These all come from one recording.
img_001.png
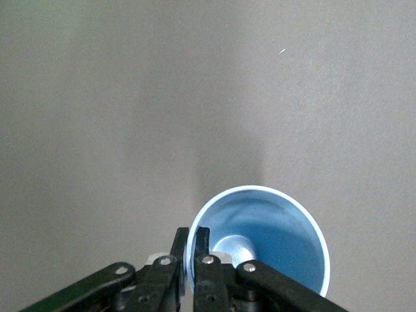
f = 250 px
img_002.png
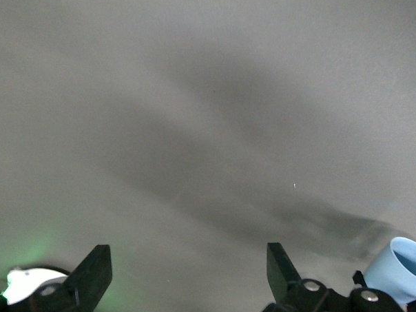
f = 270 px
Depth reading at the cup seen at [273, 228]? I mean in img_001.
190 mm

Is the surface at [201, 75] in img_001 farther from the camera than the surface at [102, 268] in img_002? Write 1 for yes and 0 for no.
1

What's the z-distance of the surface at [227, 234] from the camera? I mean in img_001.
216 mm

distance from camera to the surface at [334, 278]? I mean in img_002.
521 mm

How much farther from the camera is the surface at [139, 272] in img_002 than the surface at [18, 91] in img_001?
227 mm

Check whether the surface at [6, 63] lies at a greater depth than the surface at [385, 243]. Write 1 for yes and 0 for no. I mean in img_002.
0

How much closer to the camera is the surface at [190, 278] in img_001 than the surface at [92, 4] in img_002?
164 mm

